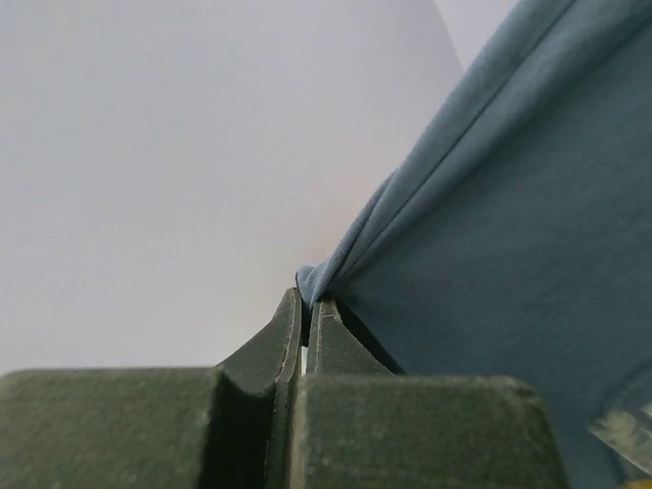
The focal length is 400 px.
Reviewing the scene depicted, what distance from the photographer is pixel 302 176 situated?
2.554 ft

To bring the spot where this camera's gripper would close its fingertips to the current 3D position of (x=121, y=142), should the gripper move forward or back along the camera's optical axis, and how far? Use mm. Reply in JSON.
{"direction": "forward", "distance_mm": 449}

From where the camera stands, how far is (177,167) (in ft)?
2.13

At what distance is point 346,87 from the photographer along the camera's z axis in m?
0.80

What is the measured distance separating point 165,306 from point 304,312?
619 mm

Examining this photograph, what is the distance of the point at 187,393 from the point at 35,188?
66.1 cm

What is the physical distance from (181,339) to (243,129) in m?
0.39

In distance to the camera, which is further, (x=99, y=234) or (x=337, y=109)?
(x=337, y=109)

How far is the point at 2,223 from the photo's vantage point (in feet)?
1.77

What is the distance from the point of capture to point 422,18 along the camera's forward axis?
2.856 feet

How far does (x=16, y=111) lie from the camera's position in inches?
20.54

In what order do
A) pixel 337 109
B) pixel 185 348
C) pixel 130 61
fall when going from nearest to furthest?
pixel 130 61 < pixel 185 348 < pixel 337 109

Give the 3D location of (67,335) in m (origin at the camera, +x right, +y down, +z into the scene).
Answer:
(-0.402, 0.133, 0.608)

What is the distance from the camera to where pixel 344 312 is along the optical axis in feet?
0.44

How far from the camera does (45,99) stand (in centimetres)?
53.5

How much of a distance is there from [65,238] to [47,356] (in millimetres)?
182

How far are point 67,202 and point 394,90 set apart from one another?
66.1 centimetres

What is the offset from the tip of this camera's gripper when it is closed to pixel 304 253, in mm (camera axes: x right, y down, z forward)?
(-44, -11, 669)

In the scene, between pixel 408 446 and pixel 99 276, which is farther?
pixel 99 276

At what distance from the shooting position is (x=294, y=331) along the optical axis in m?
0.10

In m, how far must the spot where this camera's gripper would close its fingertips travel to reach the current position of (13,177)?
0.58

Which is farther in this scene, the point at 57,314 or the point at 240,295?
the point at 240,295

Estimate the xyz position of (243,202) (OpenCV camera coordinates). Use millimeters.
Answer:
(-153, -85, 721)

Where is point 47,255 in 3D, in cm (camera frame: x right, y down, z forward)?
(-41.1, 0.9, 57.6)

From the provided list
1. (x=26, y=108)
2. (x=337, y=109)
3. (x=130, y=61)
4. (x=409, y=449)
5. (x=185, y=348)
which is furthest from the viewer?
(x=337, y=109)

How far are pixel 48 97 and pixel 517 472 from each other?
26.75 inches

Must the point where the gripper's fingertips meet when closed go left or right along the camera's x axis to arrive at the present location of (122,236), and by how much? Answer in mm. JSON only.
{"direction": "left", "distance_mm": 318}
